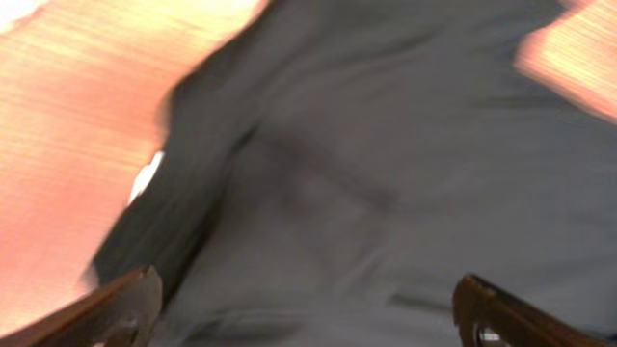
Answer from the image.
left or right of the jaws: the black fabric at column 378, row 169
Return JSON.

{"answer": "right"}

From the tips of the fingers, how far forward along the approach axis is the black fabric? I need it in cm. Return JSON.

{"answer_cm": 18.0}

